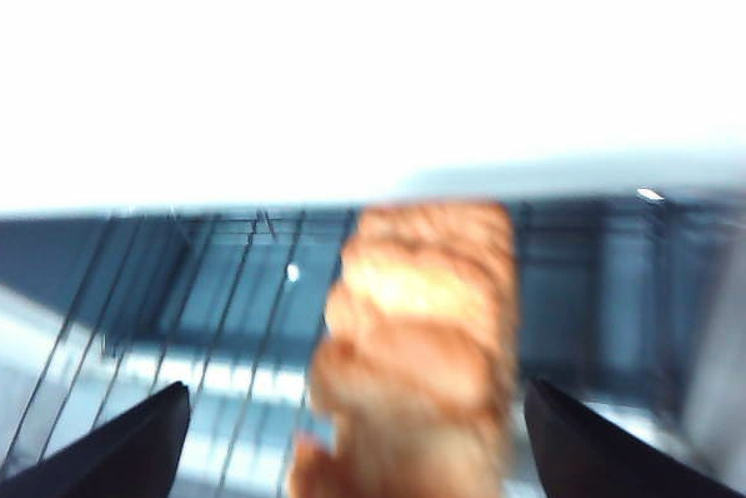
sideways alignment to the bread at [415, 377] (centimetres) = right by 1.4
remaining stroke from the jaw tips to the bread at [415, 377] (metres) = 0.016
